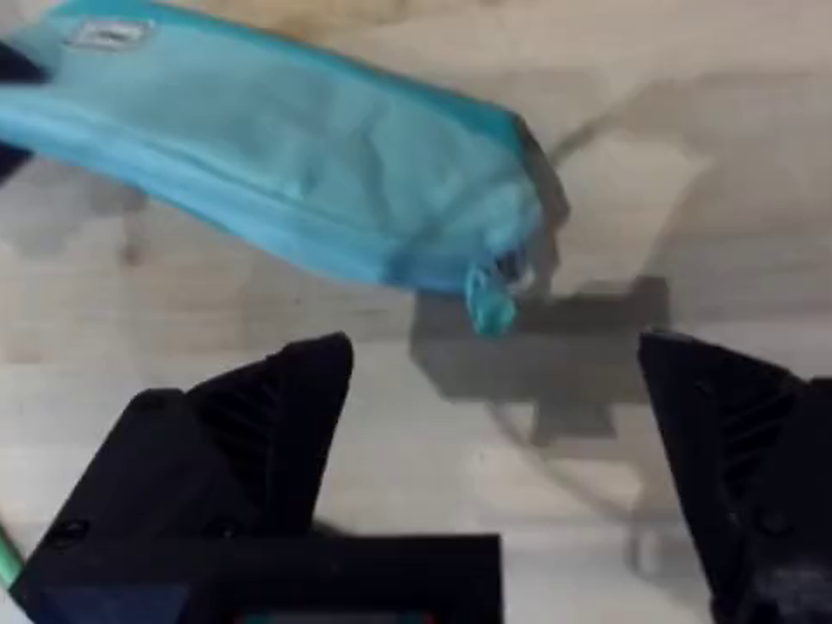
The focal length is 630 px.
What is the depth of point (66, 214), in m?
0.322
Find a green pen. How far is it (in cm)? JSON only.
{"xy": [0, 553], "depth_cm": 36.0}
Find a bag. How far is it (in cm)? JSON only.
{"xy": [338, 162], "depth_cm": 20.9}
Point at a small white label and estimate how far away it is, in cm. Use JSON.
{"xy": [115, 35], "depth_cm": 24.8}
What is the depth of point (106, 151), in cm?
19.9
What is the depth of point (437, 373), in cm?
29.2
